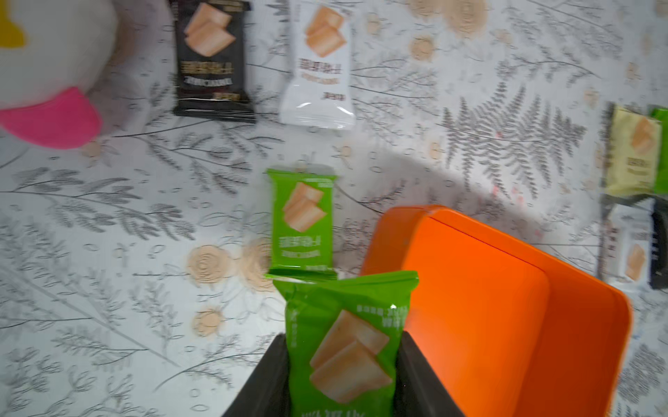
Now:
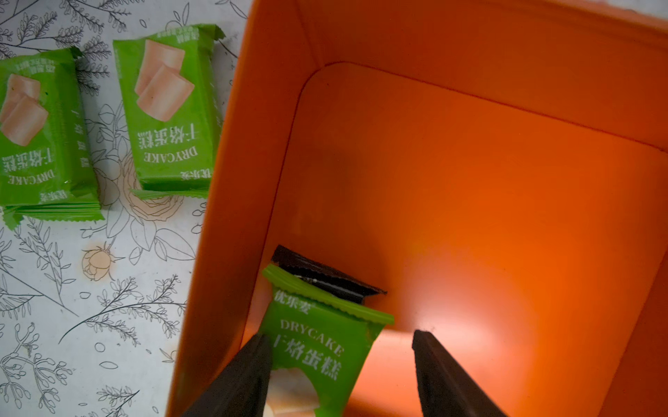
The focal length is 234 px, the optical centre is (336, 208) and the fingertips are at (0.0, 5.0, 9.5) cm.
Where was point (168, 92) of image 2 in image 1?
[306, 214]
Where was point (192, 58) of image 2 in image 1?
[328, 198]
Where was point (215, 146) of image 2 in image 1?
[331, 251]
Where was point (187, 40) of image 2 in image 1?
[327, 187]
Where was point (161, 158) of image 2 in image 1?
[292, 255]
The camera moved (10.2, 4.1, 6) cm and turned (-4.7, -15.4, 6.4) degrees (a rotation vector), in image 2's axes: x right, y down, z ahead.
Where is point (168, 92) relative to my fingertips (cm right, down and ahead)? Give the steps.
In image 1: (306, 214)
Lens distortion: small
Corrected for the turn = (306, 214) rotated by (4.7, 15.4, -6.4) degrees = (369, 194)
Parallax in x = 369 - 168 = 201 px
Pixels from centre = 369 - 336 = 33 px
Depth = (focal length * move right - pixels from centre * move ahead) / parallax = (234 * 10.2 - 33 * 6) / 201 = (2386.8 - 198) / 201 = 2188.8 / 201 = 10.9 cm
Right of the camera ≈ -7.8 cm
Down from the camera ≈ -5.1 cm
Offset = (right, down, depth) - fingertips = (-7.8, -5.1, 10.9) - (0.0, 5.0, 9.5) = (-7.8, -10.1, 1.4) cm
Would closing now pinch that exact spot? no
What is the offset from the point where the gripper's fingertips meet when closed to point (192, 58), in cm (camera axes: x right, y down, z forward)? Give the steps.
In image 1: (328, 198)
Lens distortion: small
Corrected for the turn = (328, 198) rotated by (4.7, 15.4, -6.4) degrees = (390, 175)
Parallax in x = 390 - 192 = 198 px
Pixels from centre = 390 - 336 = 54 px
Depth = (focal length * move right - pixels from centre * move ahead) / parallax = (234 * 10.2 - 54 * 6) / 198 = (2386.8 - 324) / 198 = 2062.8 / 198 = 10.4 cm
Right of the camera ≈ -6.4 cm
Down from the camera ≈ -6.2 cm
Offset = (right, down, depth) - fingertips = (-6.4, -6.2, 10.4) - (0.0, 5.0, 9.5) = (-6.4, -11.2, 0.9) cm
Would closing now pinch that exact spot? no
